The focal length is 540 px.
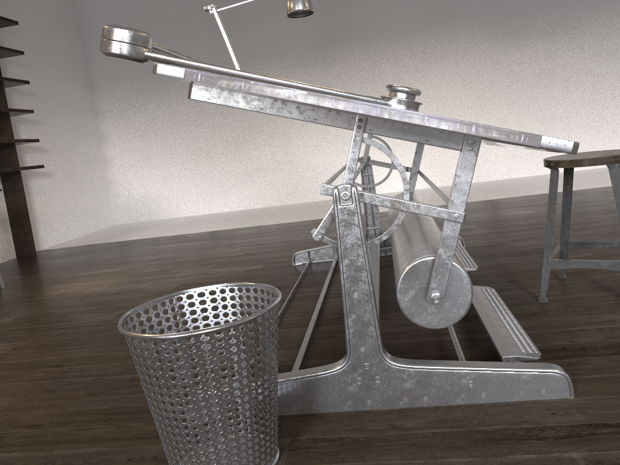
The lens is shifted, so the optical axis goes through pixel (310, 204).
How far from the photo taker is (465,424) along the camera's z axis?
1.25 metres

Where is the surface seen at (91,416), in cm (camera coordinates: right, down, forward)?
(-63, 61, 154)

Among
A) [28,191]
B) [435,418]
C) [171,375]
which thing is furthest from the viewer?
[28,191]

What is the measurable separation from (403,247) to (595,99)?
5.28 meters

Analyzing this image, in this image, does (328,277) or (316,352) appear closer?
(316,352)

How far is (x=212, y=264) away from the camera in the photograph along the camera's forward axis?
347 cm

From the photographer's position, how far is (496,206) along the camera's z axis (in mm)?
4290

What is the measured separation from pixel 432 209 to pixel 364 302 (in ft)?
0.93

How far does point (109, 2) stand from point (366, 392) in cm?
640

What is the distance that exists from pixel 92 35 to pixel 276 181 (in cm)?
286

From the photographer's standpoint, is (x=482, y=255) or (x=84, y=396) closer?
(x=84, y=396)

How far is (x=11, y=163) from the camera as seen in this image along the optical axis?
487 centimetres

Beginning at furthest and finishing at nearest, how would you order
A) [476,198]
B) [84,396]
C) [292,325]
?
1. [476,198]
2. [292,325]
3. [84,396]

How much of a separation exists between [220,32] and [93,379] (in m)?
5.23

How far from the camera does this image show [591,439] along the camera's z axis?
3.71 ft

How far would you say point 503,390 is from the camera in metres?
1.32

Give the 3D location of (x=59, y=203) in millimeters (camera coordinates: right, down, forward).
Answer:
(-2679, -14, 5737)

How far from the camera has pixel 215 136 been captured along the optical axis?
6.50 m

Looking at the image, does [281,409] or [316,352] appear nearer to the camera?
[281,409]

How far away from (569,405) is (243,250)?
2760 mm

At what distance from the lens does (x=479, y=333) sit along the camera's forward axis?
177 cm

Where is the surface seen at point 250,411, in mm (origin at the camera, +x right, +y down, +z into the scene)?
(-121, 423, 1096)

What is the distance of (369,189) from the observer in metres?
3.02
